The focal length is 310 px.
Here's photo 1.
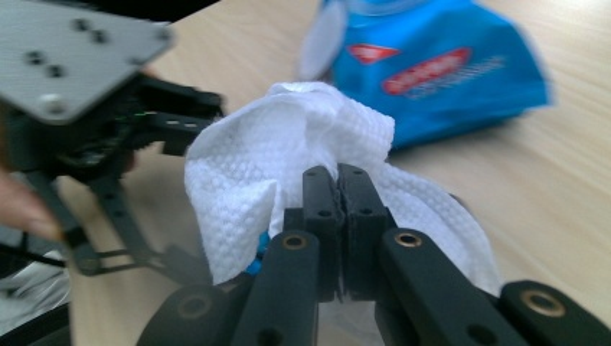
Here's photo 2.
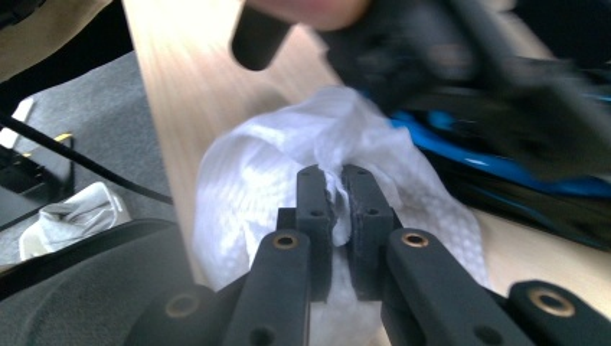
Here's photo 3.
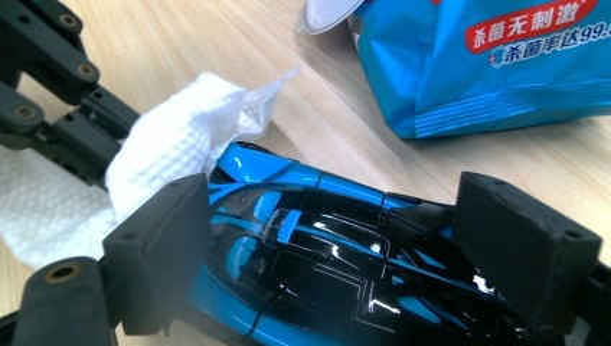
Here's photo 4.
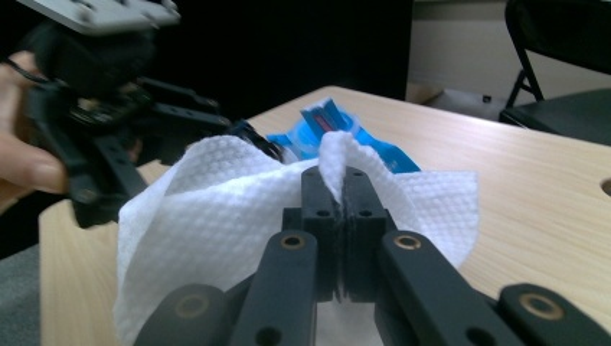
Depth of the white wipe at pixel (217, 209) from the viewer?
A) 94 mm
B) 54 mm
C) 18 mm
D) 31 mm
A)
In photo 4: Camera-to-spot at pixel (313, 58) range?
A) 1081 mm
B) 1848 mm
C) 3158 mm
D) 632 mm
A)
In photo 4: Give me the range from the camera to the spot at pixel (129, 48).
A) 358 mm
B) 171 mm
B)
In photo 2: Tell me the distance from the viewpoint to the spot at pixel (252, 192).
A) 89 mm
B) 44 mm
A)
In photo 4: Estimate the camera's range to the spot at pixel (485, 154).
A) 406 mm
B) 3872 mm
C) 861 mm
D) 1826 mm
A)
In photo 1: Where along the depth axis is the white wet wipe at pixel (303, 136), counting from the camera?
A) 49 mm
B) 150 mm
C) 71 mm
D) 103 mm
D)
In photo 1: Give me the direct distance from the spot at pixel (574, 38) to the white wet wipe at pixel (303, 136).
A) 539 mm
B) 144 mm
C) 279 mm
C)
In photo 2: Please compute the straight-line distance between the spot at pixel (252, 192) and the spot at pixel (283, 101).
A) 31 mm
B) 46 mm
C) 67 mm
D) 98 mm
D)
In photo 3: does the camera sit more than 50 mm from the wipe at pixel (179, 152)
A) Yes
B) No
A)
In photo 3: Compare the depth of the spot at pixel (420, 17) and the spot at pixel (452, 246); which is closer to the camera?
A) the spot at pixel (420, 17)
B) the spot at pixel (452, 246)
B)
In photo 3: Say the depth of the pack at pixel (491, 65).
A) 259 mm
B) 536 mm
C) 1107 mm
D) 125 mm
D)
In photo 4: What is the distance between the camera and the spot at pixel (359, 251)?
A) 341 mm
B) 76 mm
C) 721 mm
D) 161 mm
B)
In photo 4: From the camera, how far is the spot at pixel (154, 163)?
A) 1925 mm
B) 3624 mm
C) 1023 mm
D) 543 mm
D)
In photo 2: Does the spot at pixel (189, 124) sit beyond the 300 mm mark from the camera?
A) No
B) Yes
A)
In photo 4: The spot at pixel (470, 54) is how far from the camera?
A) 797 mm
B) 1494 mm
B)
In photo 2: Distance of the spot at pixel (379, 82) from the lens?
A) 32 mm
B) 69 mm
B)
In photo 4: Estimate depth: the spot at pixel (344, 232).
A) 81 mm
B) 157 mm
A)
